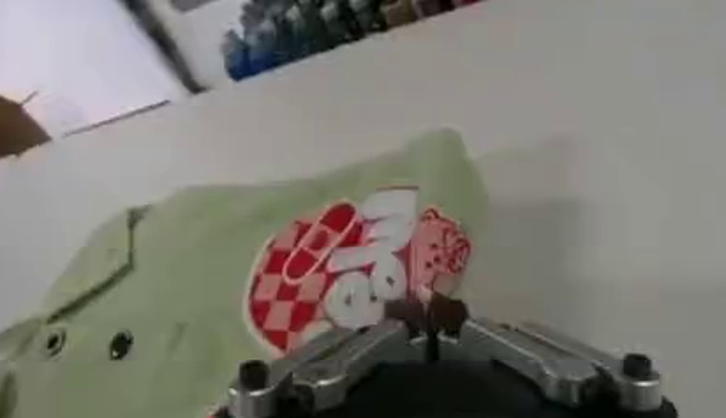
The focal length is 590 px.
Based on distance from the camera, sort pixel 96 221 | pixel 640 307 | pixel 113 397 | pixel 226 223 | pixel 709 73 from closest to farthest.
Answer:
1. pixel 640 307
2. pixel 709 73
3. pixel 113 397
4. pixel 226 223
5. pixel 96 221

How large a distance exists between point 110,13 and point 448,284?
230.3cm

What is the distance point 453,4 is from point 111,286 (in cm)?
97.7

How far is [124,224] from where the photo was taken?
431mm

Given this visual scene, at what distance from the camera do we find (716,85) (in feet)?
0.861

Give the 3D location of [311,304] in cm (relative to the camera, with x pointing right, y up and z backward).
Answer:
(-2.3, -4.3, -27.3)

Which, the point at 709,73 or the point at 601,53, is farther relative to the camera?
the point at 601,53

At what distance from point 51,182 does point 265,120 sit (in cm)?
26.0

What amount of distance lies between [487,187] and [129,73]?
7.810 ft

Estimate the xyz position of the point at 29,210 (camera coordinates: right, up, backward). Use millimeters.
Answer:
(-306, -1, -563)

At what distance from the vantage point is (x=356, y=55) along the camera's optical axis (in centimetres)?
47.6

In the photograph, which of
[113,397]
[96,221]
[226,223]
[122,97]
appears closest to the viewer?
[113,397]

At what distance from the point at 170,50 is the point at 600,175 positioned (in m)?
2.204

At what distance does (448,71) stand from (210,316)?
21.5 cm

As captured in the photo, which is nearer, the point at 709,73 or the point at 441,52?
the point at 709,73

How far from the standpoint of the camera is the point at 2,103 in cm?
243.0

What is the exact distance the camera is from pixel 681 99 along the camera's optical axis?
0.268 meters

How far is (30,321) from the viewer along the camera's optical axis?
40.5 centimetres

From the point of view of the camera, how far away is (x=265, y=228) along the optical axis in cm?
34.3

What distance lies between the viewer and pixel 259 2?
1.529 metres

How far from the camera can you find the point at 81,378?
13.04 inches

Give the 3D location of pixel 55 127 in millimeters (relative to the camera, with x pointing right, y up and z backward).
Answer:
(-1376, 366, -2726)

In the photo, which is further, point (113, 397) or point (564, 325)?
point (113, 397)
